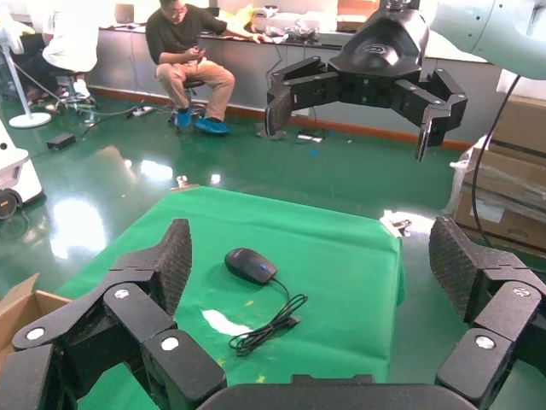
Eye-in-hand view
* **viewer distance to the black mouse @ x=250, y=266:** 0.7 meters
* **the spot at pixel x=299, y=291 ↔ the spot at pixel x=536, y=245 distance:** 1.7 meters
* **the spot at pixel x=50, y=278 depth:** 1.7 meters
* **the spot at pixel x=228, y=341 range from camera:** 0.6 meters
